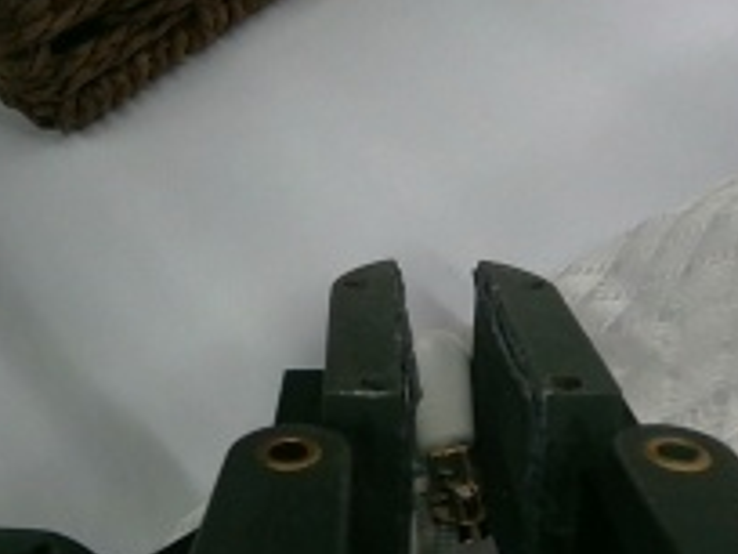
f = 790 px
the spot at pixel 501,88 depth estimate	13.4cm
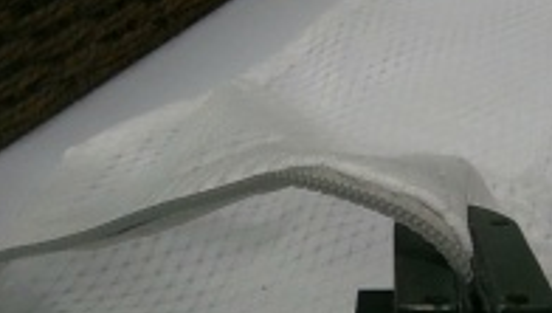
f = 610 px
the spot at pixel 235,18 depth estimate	32.6cm
